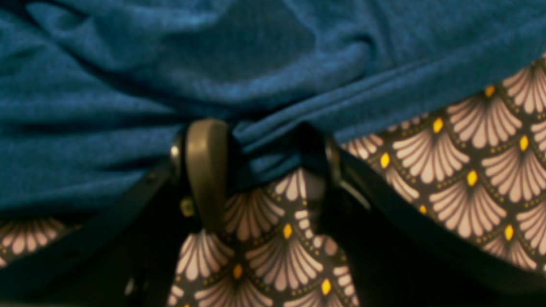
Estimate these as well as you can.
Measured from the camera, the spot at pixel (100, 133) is 10.4 centimetres away.
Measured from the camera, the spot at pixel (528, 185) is 12.0 centimetres away.
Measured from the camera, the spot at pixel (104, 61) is 10.0 centimetres away.
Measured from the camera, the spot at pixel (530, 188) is 12.0 centimetres away.
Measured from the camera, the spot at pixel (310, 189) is 10.0 centimetres away.
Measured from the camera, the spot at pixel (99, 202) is 10.1 centimetres away.
